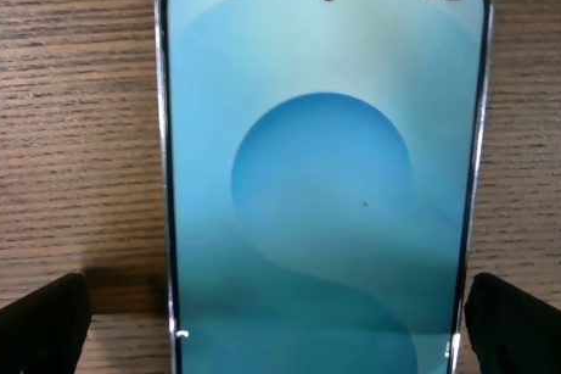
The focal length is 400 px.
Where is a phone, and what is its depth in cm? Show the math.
Position in the image: (323, 57)
Edges: (164, 168), (476, 168)
Apparent size = 476 - 164 = 312 px
True size ≈ 7.2 cm
Distance from the camera = focal length × true size / apparent size = 400 × 7.2 / 312 = 9.2 cm
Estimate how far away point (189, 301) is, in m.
0.094
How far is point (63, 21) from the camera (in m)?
0.089
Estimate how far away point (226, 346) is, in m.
0.097
